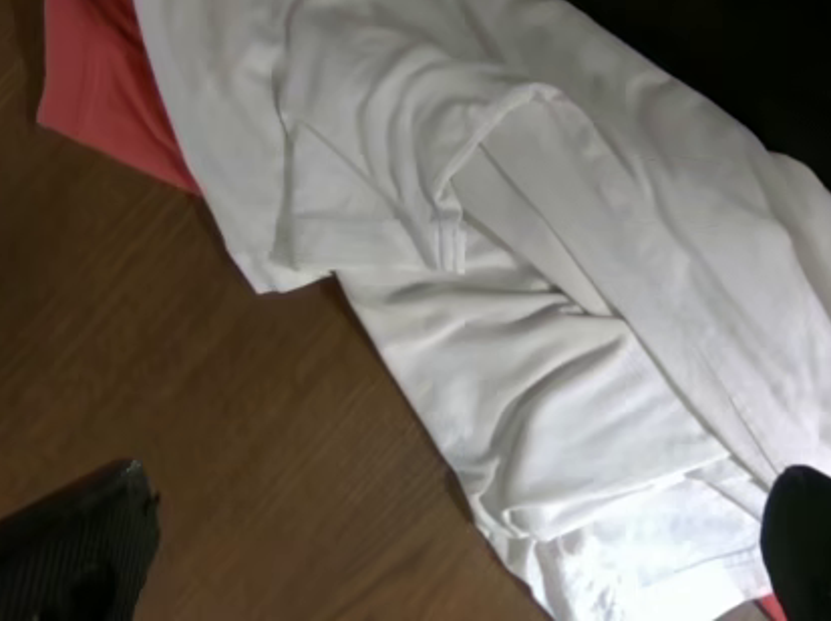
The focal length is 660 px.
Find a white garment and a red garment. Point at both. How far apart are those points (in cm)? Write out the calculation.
White garment: at (691, 338), depth ≈ 28.0 cm
Red garment: at (99, 101), depth ≈ 28.7 cm
Gap in the image plane ≈ 27.9 cm
Depth gap = 28.7 - 28.0 = 0.7 cm
Distance = √(gap in the image plane² + depth gap²) = √(27.9² + 0.7²) = 27.9 cm
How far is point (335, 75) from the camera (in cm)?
27.5
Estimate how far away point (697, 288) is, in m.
0.28
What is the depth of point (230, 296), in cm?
29.7
